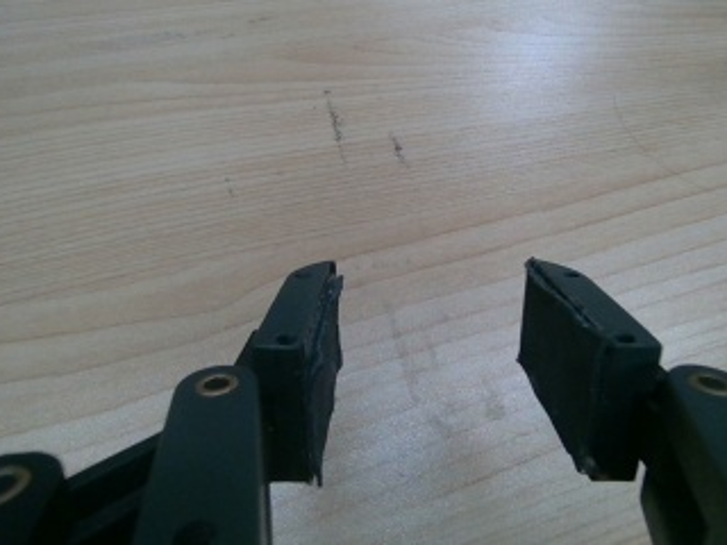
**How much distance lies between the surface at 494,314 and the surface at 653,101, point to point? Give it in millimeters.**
128 mm

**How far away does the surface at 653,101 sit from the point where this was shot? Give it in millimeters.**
203 mm

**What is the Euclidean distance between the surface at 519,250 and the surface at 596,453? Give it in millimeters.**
97 mm

